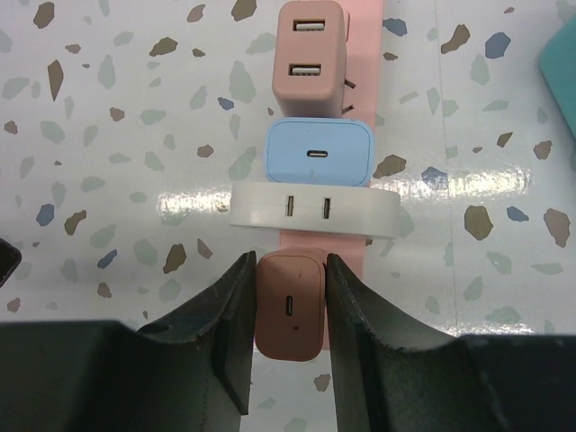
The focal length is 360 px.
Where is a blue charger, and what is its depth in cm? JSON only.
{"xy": [310, 150], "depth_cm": 13.6}
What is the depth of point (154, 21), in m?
0.224
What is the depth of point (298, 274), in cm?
12.6
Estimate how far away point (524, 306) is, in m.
0.189
